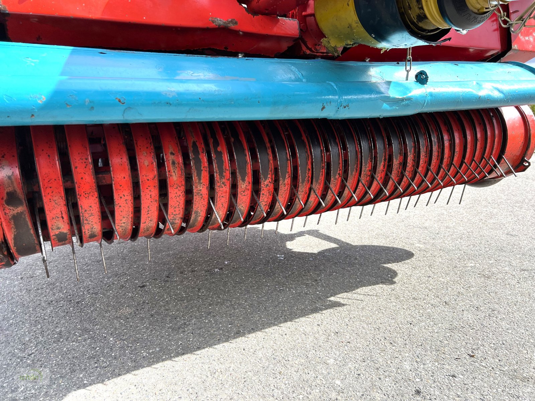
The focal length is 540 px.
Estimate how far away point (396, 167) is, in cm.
130.1
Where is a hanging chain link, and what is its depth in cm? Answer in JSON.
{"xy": [409, 62], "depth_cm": 111.8}
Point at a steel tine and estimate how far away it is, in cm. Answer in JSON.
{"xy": [40, 237], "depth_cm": 96.0}
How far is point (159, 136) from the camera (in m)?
1.034
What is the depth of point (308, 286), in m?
1.484
